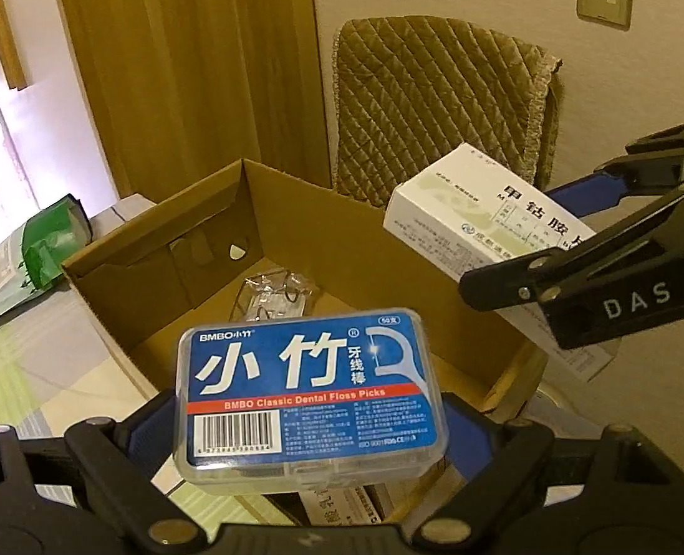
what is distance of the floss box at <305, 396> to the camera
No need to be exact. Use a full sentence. The floss box at <305, 396> has a depth from the camera of 13 centimeters.
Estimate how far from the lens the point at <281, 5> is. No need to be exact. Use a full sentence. The camera is separated from the point at <281, 5> by 76 centimeters.
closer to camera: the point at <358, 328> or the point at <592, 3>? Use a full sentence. Comparing the point at <358, 328> with the point at <592, 3>, the nearer to the camera is the point at <358, 328>.
